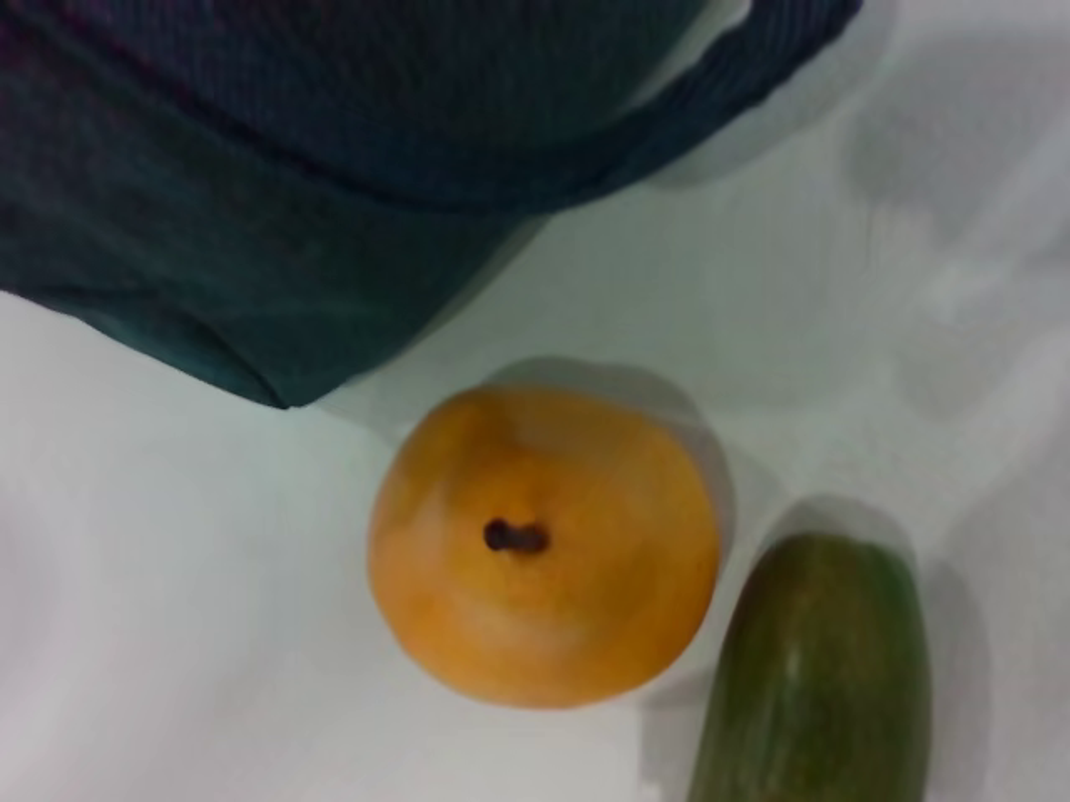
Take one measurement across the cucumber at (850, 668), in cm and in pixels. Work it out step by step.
Real size ≈ 4.4 cm
Edge pixels: (718, 668), (928, 668)
Size in pixels = 928 − 718 = 210 px
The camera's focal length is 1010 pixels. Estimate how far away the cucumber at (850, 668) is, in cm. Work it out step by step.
Distance from the camera = focal length × real size ÷ size in pixels = 1010 × 4.4 ÷ 210 = 21.2 cm
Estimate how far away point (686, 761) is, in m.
0.256
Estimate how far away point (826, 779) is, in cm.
20.3
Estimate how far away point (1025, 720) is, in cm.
24.2
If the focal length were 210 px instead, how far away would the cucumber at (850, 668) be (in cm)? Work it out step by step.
Distance from the camera = focal length × real size ÷ size in pixels = 210 × 4.4 ÷ 210 = 4.4 cm
